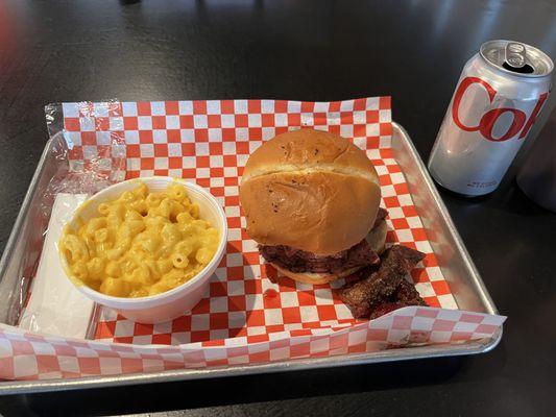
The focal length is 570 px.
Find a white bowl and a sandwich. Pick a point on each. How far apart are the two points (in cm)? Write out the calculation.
White bowl: pixel (175, 295), depth ~ 36.7 cm
Sandwich: pixel (313, 205), depth ~ 39.0 cm
Difference in the image plane ~ 10.8 cm
Depth difference = 39.0 - 36.7 = 2.3 cm
Straight-line distance = sqrt(difference in the image plane**2 + depth difference**2) = sqrt(10.8**2 + 2.3**2) = 11.0 cm
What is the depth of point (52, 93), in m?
0.592
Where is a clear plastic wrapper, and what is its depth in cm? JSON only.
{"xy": [57, 204], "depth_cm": 46.3}
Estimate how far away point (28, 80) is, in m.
0.607
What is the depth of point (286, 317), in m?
0.412
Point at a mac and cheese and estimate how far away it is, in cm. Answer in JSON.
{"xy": [141, 243], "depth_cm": 37.9}
